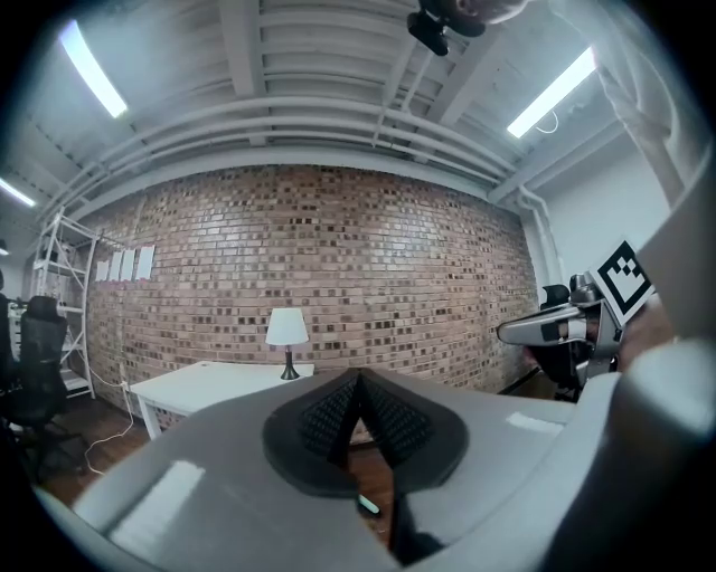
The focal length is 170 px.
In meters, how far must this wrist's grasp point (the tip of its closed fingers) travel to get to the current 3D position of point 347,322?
1.053

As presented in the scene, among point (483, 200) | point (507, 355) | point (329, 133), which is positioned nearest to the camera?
point (329, 133)

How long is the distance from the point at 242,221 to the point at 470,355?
2233 millimetres

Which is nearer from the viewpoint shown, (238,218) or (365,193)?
(238,218)

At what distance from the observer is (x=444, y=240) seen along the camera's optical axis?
145.5 cm

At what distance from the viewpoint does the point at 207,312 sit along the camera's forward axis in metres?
0.939

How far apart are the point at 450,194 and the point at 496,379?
207.4 centimetres

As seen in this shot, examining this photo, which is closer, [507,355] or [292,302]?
[292,302]

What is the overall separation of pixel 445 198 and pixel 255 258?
1.896 m

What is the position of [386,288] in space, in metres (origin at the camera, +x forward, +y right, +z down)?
(1.244, 0.218, 0.025)

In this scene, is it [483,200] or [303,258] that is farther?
[483,200]

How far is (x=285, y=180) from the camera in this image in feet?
4.018

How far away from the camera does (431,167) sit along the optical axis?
1623 millimetres

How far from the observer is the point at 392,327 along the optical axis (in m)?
1.200

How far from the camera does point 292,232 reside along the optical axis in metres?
1.162

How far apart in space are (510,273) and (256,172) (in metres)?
2.913

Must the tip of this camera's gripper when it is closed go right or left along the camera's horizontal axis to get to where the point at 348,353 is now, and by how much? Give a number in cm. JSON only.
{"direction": "left", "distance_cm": 6.8}

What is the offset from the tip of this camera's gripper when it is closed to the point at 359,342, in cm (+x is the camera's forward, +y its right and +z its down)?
(102.4, 0.9, 34.3)

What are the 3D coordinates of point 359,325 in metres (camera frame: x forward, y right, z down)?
(1.154, 0.017, 0.281)

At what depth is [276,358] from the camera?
0.999m

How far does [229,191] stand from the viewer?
110.4 cm

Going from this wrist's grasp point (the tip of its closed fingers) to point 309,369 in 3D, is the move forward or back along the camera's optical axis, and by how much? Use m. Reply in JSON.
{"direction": "forward", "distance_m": 0.819}

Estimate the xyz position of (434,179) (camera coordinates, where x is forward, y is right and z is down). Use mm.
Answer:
(1589, 854, -1176)

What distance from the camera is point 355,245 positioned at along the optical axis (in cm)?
125.0

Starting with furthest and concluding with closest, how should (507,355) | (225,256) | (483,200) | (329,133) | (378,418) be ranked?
1. (483,200)
2. (507,355)
3. (329,133)
4. (225,256)
5. (378,418)

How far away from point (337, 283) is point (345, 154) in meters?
1.275

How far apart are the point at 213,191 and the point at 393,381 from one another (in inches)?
71.26
